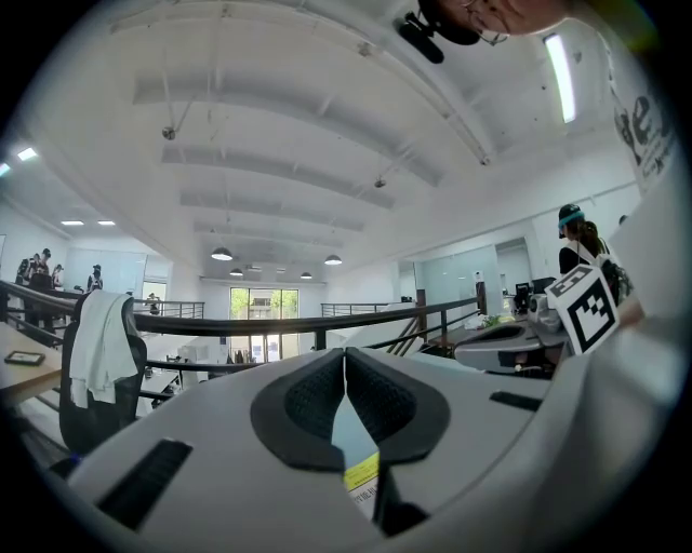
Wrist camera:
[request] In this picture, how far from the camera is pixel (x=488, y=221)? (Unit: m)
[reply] Somewhere near 2.390m.
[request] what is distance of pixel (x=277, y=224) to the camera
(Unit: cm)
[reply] 471.4cm from the camera.
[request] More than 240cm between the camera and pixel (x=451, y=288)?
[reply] yes
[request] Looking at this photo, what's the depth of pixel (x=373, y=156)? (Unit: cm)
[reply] About 275.1cm.
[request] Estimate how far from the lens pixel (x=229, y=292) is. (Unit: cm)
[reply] About 547.2cm from the camera.
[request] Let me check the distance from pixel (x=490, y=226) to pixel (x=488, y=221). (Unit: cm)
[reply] Straight line: 9.6cm.
